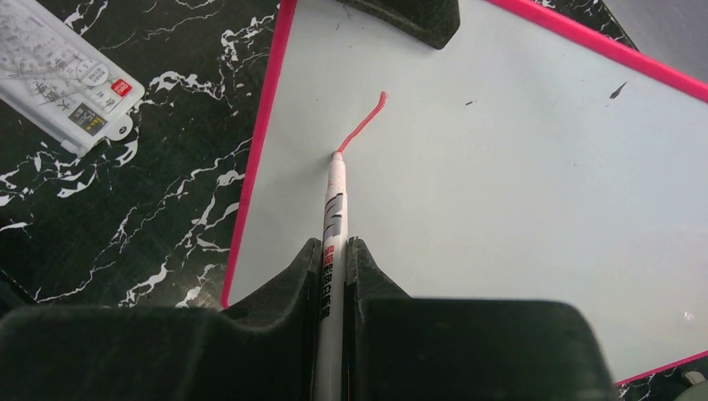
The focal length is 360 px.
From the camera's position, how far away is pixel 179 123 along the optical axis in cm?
33.6

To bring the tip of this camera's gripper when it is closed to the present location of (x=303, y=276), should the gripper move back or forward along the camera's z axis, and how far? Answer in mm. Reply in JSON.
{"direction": "back", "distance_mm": 49}

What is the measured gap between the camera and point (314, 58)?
0.496ft

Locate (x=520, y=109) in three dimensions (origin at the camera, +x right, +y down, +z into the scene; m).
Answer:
(0.075, -0.043, 0.163)

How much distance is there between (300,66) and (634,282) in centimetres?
26.2

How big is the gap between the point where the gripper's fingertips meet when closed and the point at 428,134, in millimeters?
72

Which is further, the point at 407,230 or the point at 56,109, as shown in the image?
the point at 56,109

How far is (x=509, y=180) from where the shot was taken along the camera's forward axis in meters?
0.19

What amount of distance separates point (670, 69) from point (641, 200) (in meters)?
0.08

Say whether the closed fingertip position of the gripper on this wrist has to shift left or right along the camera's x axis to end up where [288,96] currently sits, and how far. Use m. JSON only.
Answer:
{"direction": "left", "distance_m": 0.022}

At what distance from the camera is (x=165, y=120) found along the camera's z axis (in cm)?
33.4

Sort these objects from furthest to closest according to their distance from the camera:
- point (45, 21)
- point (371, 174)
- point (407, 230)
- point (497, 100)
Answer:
point (45, 21) > point (407, 230) > point (371, 174) > point (497, 100)

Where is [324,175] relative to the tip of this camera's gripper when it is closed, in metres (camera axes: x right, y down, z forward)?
(-0.009, -0.033, 0.048)

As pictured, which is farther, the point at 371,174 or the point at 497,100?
the point at 371,174

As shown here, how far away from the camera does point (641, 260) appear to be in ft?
0.76

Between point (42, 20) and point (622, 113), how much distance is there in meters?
0.43

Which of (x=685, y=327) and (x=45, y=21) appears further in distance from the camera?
(x=45, y=21)

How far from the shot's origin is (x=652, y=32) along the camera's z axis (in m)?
0.49

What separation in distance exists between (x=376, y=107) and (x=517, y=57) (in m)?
0.06

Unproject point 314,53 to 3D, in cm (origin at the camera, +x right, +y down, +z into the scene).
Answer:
(-1.7, -6.3, 15.0)

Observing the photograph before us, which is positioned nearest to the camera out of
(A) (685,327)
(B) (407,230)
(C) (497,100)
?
(C) (497,100)

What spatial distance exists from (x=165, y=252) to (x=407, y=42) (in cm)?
28.8

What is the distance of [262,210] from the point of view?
0.22 metres

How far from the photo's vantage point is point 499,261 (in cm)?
23.9

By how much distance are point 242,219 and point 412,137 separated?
0.384 feet

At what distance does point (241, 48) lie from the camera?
0.35 metres

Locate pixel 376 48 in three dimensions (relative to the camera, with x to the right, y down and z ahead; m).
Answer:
(0.009, -0.063, 0.147)
